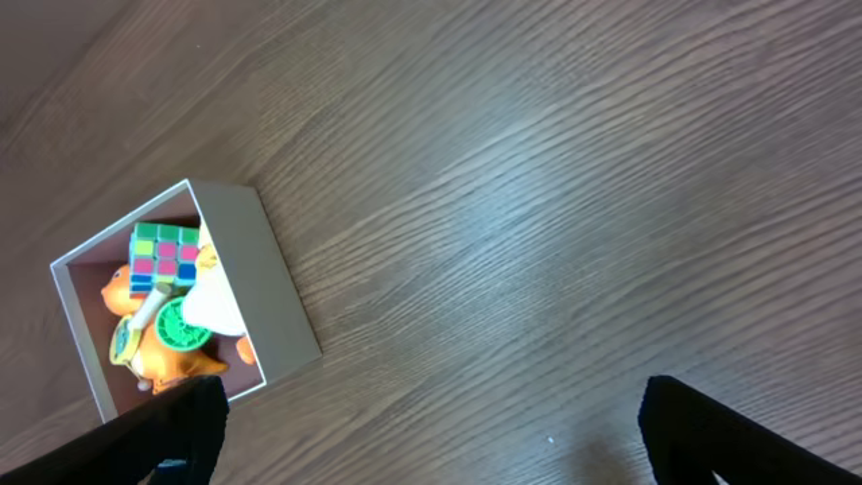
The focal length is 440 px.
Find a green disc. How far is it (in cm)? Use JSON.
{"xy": [183, 337], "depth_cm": 41.7}
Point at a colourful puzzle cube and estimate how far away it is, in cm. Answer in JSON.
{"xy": [163, 247], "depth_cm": 41.8}
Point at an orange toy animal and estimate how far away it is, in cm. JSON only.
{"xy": [159, 364], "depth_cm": 42.5}
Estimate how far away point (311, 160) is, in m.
0.443
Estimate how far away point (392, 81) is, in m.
0.416
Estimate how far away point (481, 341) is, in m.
0.398
